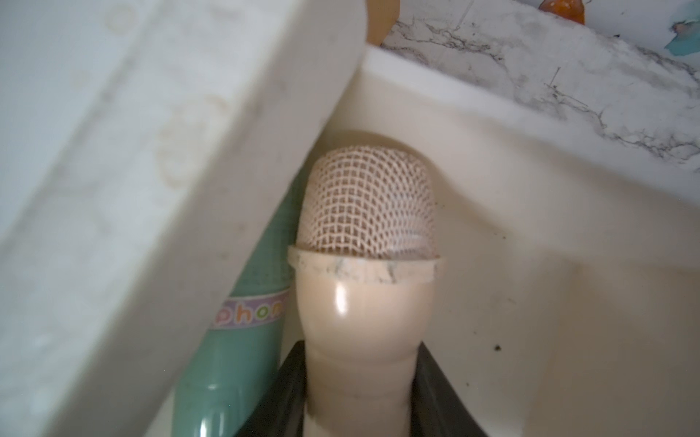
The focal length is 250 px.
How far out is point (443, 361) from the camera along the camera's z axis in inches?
4.28

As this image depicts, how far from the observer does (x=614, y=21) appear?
278 mm

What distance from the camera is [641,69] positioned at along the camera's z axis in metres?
0.262

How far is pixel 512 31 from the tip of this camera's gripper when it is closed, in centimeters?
37.2

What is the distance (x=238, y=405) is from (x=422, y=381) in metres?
0.054

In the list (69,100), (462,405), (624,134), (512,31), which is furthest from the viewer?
(512,31)

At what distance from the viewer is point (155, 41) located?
0.041 meters

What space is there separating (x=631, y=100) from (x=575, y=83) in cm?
5.6

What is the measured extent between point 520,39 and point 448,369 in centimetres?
34.8

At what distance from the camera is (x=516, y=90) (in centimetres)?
27.6

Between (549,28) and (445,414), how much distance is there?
0.392 m

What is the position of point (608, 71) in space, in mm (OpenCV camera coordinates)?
(280, -148, 266)

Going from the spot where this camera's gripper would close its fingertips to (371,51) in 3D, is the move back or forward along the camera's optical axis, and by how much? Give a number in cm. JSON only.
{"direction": "back", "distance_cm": 4.3}

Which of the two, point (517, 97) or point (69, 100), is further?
point (517, 97)

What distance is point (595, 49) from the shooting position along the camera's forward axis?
27.2 centimetres

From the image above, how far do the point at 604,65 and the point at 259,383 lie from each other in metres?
0.414

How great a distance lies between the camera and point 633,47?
0.876 feet

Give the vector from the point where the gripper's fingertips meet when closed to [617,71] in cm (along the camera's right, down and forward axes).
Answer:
(28.8, -19.8, 17.0)

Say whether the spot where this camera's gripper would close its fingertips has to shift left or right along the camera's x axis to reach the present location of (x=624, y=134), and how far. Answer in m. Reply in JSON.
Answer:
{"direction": "right", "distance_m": 0.284}

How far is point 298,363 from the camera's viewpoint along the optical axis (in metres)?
0.081

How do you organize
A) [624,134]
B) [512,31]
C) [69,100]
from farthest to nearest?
[512,31] → [624,134] → [69,100]

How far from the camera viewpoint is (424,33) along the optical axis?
0.995 feet

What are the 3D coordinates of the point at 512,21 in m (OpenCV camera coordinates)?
(0.191, -0.217, 0.290)

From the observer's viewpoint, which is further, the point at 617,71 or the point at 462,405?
the point at 617,71

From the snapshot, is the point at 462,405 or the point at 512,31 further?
the point at 512,31

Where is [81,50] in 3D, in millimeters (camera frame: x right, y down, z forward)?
(-48, -28, 44)

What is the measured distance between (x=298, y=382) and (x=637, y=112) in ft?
1.292
